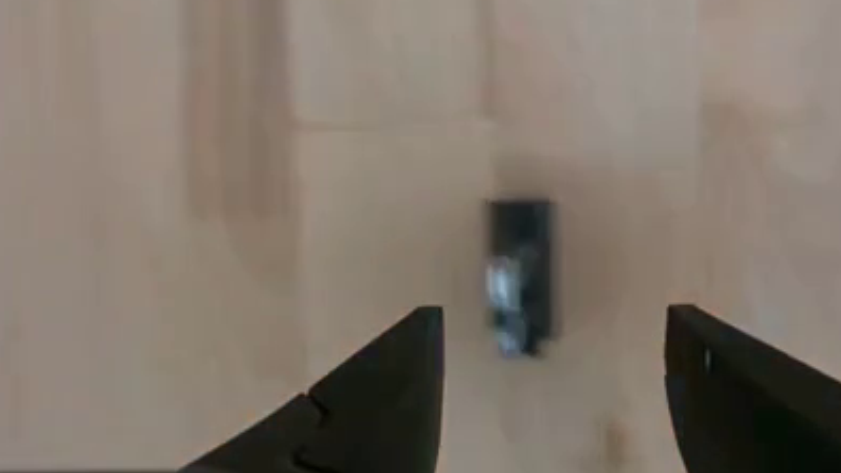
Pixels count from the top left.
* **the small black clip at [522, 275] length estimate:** 4 centimetres.
